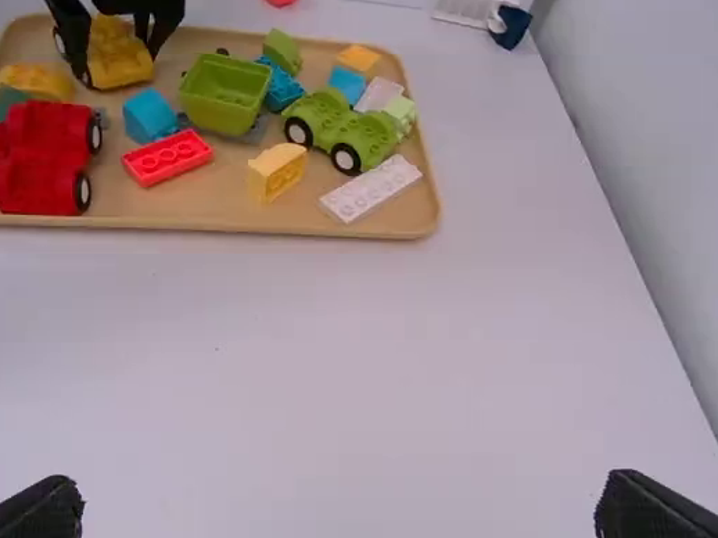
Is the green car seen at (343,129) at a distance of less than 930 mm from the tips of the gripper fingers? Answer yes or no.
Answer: Yes.
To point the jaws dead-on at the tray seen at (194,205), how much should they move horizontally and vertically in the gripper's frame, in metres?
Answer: In the tool frame, pointing the fingers straight at the tray seen at (194,205) calls for a shift of 0.114 m left and 0.042 m down.
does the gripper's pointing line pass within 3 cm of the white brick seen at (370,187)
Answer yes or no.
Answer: No.
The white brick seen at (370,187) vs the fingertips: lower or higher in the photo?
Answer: In the photo, the white brick seen at (370,187) appears higher than the fingertips.
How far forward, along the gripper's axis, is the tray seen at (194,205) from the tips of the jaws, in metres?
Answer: Looks like 0.341 m.
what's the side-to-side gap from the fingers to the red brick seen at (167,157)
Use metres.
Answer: 0.141 m left, more or less.
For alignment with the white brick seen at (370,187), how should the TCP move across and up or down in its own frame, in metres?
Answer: It's 0.023 m right and 0.037 m down in the gripper's frame.
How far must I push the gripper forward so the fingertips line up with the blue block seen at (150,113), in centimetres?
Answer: Approx. 38.6 cm.
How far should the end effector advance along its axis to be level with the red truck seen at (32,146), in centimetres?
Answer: 32.7 cm along the approach axis.
